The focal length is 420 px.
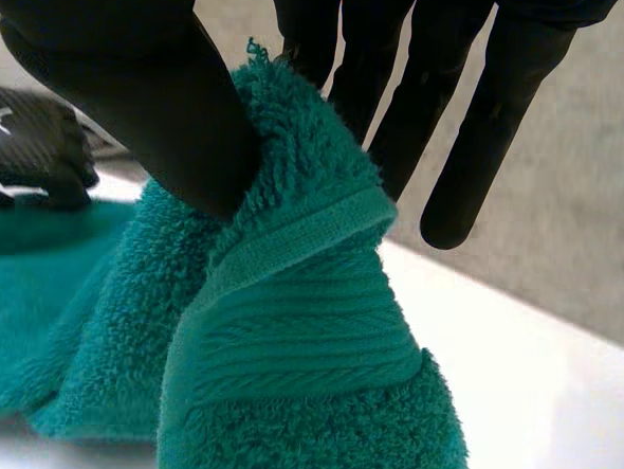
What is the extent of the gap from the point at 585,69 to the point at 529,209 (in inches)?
7.47

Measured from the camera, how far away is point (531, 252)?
0.60 meters

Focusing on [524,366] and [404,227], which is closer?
[524,366]

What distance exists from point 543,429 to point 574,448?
25 millimetres

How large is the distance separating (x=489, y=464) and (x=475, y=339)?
0.17 metres

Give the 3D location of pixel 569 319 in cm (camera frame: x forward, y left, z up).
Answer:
(58.6, -36.7, -12.1)

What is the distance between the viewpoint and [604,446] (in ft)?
1.14

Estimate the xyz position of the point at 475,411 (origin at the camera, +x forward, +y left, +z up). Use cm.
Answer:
(35.2, -14.0, -15.1)

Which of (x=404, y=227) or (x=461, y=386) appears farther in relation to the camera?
(x=404, y=227)

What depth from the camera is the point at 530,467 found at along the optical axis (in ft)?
1.02

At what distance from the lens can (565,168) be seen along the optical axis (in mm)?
556

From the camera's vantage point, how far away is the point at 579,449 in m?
0.34

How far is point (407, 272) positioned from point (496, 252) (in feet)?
0.51

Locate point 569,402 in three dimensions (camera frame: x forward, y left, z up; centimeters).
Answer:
(39.3, -24.6, -16.1)

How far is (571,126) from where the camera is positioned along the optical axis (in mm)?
541

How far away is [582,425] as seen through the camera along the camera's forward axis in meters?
0.37

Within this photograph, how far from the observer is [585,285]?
1.865 feet

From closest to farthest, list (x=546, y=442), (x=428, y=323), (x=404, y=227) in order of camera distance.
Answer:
(x=546, y=442) < (x=428, y=323) < (x=404, y=227)

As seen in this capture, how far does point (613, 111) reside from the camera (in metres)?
0.52

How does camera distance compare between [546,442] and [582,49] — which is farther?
[582,49]

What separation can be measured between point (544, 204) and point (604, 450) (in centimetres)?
33.3

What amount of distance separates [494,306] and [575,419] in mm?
186

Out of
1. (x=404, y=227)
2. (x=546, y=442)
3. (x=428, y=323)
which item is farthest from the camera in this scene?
(x=404, y=227)
